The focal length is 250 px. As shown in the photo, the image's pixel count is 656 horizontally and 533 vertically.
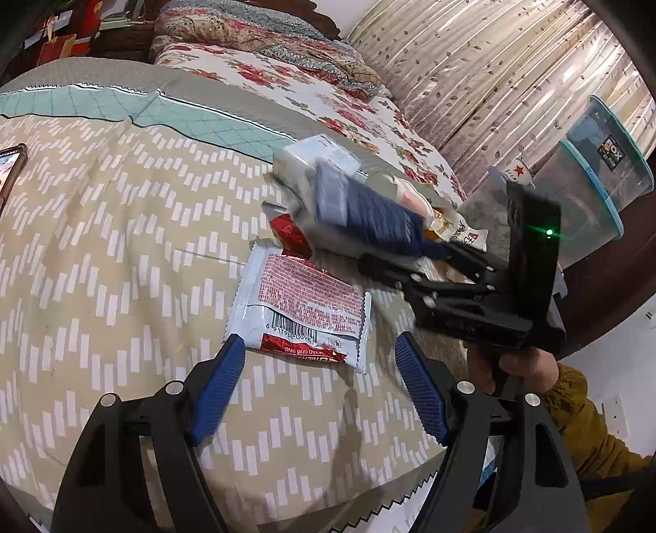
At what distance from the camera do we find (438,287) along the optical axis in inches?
6.01

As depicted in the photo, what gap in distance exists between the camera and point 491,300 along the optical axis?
13.5 cm

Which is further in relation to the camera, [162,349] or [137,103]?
[137,103]

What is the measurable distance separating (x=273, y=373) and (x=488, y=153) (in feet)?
5.011

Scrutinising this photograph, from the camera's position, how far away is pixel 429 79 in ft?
3.840

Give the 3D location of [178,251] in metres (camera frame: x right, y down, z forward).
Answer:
(-0.081, -0.014, 0.126)

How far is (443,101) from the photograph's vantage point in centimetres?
116.5

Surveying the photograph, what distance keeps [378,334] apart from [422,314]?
0.169 feet

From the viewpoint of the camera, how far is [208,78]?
0.286 m

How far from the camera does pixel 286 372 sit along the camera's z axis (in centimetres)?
12.9

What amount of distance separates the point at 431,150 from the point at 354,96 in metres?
0.543

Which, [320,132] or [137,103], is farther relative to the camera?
[320,132]

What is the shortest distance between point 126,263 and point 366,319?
0.161 m

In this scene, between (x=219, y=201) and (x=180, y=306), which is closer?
(x=180, y=306)

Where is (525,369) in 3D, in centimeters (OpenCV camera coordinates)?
(14.9, 6.8, 12.9)

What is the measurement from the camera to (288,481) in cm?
9.6

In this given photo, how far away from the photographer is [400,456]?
137 mm
